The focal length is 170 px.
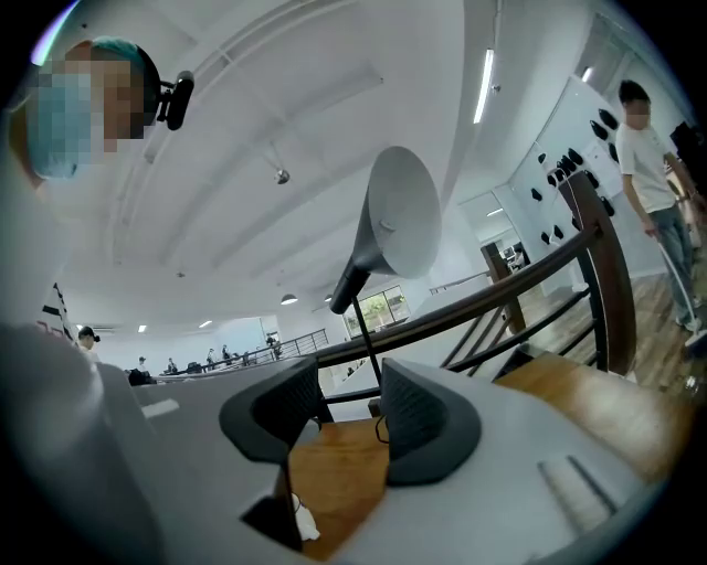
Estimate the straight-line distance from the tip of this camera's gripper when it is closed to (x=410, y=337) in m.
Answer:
0.574

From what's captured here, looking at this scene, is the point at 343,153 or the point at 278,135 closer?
the point at 278,135

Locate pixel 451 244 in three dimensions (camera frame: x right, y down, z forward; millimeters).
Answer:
(2159, -731, 3210)

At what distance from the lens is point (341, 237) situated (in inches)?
211.83

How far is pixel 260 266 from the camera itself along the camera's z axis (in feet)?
17.443

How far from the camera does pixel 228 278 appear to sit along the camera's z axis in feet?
16.044

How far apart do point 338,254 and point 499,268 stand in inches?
203.16

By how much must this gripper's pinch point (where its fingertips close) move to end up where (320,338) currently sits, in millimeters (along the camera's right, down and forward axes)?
(-1244, 2515, 6790)

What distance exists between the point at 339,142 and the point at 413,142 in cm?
125.8

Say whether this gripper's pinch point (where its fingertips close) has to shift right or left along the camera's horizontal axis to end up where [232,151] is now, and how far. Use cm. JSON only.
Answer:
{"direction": "left", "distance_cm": 177.3}

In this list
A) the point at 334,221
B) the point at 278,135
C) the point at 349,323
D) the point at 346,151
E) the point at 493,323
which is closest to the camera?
the point at 493,323

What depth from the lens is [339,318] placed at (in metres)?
6.972

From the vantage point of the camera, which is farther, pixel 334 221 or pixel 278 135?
pixel 334 221

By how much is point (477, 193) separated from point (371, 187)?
4096 millimetres

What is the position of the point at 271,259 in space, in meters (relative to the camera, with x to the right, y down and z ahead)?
(-2.592, -0.619, 5.185)

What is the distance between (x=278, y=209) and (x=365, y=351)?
12.218ft

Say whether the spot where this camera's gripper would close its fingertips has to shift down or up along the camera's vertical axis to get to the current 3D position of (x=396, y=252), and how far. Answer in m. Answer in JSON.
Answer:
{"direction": "up", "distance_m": 0.085}

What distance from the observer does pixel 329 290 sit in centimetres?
731.4

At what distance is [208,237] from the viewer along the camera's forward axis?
10.460 feet

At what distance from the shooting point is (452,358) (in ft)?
5.522

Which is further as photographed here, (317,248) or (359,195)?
(317,248)

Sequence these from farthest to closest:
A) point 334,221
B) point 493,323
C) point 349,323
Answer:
point 349,323, point 334,221, point 493,323

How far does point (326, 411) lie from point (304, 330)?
6.684m

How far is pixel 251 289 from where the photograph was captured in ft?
19.380

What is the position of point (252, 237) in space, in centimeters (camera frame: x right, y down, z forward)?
(-253.6, -106.5, 392.8)

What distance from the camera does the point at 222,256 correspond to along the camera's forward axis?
405.4 cm

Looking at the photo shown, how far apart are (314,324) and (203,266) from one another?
472.2 cm
